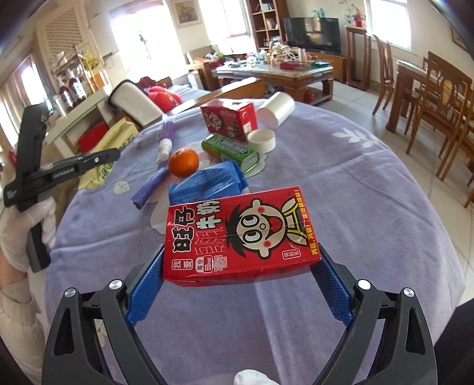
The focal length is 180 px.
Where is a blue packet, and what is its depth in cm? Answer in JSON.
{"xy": [207, 184], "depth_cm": 18.0}
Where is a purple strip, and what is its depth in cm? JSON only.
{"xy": [149, 189], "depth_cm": 21.0}
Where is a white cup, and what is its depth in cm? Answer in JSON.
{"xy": [275, 110], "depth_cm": 23.2}
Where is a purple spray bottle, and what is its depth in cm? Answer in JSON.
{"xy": [166, 139], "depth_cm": 27.6}
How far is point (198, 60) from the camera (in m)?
2.533
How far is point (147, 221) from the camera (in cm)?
18.7
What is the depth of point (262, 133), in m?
0.229
